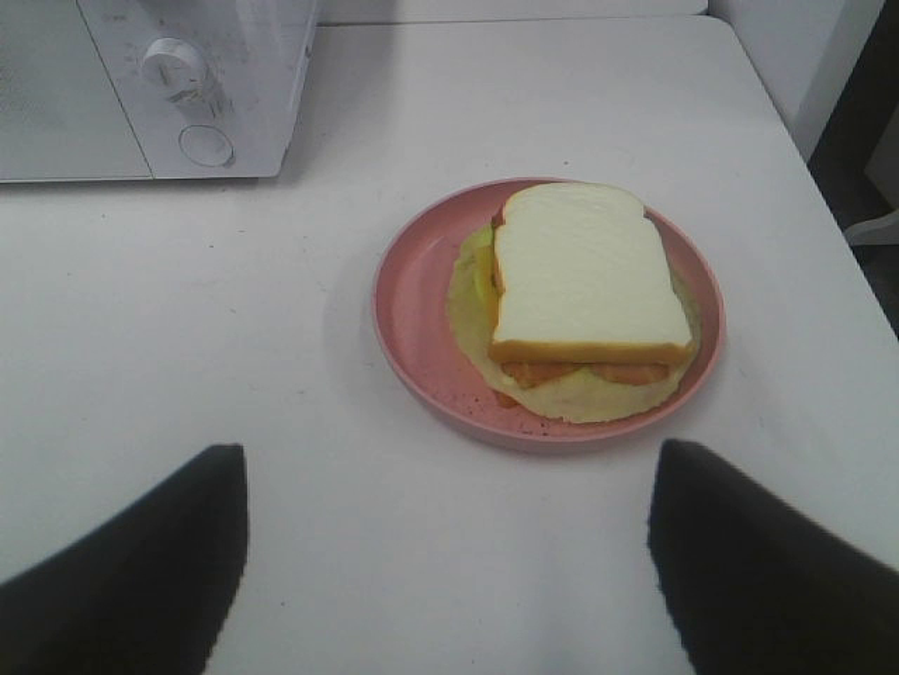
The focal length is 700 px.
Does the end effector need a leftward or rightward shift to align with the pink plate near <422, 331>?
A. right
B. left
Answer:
B
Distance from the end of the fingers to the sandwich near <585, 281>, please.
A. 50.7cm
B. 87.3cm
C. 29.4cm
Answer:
C
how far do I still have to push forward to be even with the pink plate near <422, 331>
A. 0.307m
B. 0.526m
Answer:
A
